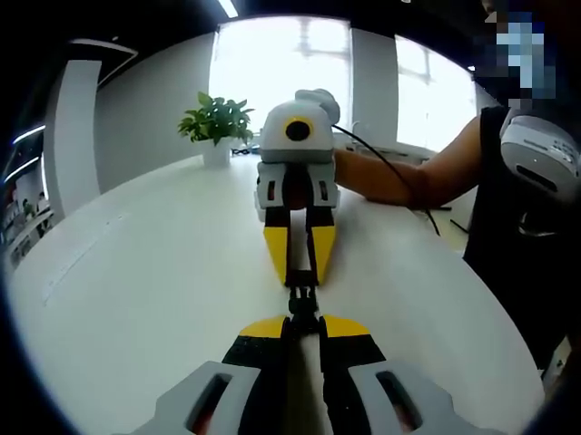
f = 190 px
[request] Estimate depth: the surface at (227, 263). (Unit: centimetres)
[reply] ~18 cm
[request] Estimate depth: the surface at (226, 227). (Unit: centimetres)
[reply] ~25 cm
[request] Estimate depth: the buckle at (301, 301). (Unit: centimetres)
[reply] ~13 cm
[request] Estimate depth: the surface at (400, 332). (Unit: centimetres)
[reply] ~11 cm
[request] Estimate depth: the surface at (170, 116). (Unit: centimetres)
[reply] ~177 cm
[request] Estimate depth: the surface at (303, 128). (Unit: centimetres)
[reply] ~16 cm
